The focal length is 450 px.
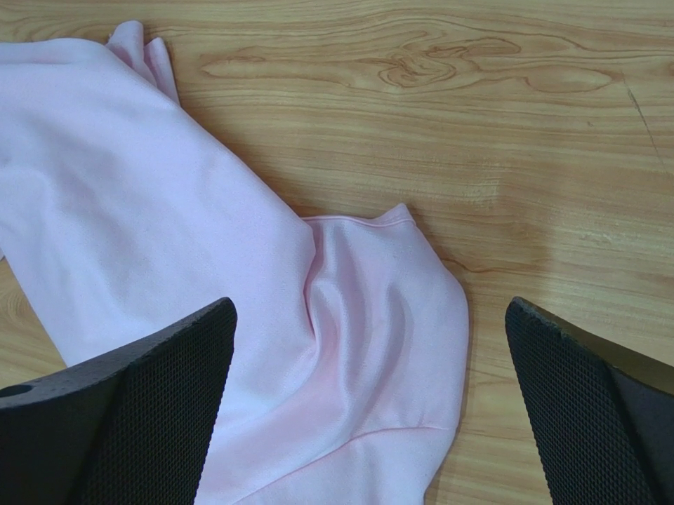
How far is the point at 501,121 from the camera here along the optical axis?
0.251 meters

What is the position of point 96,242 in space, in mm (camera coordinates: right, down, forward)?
(-144, -6, 285)

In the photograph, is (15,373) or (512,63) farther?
(15,373)

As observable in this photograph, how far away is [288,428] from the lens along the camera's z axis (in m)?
0.278

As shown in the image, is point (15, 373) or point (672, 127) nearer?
point (672, 127)

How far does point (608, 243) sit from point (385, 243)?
4.80 inches

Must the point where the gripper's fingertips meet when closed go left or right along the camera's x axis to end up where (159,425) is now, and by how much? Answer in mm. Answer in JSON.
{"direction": "left", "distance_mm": 50}

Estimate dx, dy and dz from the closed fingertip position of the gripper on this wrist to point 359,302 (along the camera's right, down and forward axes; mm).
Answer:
(1, 12, 108)

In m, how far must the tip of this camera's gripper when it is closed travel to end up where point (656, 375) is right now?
0.085

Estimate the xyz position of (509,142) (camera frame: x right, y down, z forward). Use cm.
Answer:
(9.9, -6.3, 25.0)

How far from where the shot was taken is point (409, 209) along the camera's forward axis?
27.1 cm

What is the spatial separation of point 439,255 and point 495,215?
0.040 metres

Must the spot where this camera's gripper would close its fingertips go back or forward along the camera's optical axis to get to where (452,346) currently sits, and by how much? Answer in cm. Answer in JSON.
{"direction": "forward", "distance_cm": 10.7}

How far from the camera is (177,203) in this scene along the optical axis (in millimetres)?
290

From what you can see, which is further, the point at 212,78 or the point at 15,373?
the point at 15,373

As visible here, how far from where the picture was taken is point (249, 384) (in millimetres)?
272

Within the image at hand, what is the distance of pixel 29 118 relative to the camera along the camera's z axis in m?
0.299

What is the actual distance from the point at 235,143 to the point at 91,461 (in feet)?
0.839

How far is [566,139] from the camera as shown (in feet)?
0.786

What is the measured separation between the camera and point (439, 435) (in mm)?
258

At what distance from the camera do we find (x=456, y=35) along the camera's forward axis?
0.257m

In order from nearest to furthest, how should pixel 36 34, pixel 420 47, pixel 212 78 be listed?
1. pixel 420 47
2. pixel 212 78
3. pixel 36 34

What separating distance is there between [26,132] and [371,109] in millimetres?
215

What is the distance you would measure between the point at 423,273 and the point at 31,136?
256 mm

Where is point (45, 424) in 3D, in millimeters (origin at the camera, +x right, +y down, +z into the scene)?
(-41, 25, 68)

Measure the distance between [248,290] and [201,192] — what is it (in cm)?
6.9

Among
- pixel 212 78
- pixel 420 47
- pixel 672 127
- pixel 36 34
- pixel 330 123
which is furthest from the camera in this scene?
pixel 36 34
